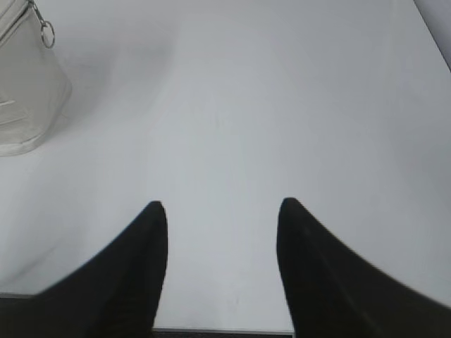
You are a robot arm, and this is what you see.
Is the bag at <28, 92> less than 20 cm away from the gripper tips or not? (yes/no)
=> No.
